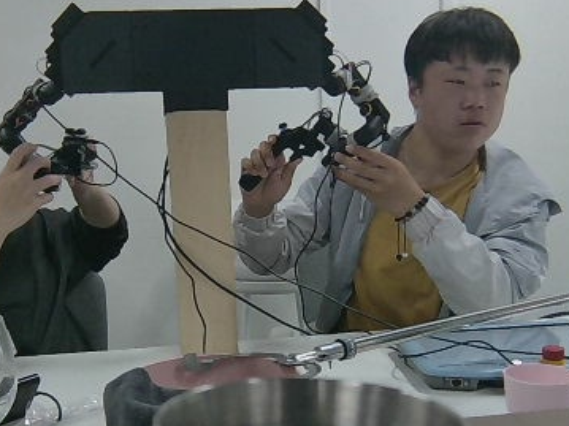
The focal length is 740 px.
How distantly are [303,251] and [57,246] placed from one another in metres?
0.499

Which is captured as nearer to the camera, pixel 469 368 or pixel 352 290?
pixel 469 368

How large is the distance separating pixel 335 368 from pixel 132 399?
0.501m

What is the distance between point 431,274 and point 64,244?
2.259 feet

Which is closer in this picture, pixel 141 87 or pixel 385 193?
pixel 141 87

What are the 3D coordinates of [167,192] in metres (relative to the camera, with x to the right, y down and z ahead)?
(-0.198, -0.035, 1.243)

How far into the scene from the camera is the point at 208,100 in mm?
1159

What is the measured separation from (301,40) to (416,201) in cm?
32.0

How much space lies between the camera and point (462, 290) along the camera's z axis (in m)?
1.280

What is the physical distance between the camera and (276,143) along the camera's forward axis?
1.213m

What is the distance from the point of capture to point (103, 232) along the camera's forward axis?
1.382 m

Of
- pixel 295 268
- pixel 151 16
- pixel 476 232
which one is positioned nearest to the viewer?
pixel 151 16

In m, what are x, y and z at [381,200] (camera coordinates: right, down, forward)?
(0.160, -0.020, 1.244)

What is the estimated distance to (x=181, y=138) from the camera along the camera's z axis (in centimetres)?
115.6

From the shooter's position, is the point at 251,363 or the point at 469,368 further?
the point at 469,368

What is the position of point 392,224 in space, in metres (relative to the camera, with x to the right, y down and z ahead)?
(0.213, 0.023, 1.483)

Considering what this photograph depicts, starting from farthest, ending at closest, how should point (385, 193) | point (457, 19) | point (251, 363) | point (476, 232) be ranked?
point (476, 232), point (457, 19), point (385, 193), point (251, 363)

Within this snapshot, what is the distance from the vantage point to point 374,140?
50.66 inches

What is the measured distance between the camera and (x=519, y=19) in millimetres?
2685

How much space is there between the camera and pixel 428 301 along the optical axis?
1466 millimetres

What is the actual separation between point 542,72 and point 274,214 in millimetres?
1732

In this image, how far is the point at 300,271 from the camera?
1.583 m

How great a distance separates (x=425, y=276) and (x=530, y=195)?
24.2 centimetres
